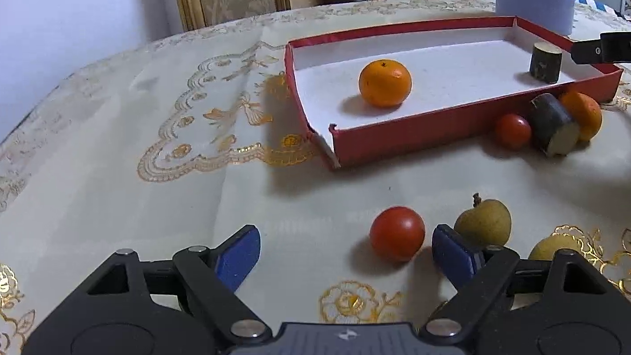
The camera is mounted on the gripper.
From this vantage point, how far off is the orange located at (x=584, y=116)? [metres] About 0.204 metres.
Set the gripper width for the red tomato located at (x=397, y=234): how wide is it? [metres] I'd estimate 0.025 metres.
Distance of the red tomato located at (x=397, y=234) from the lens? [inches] It's roughly 5.7 inches from the lens.
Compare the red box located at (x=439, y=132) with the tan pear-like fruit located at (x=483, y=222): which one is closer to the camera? The tan pear-like fruit, it seems.
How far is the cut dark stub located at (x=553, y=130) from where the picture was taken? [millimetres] The depth is 193 millimetres.
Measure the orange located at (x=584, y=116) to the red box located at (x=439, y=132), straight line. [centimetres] Roughly 11.9 centimetres in a straight line.
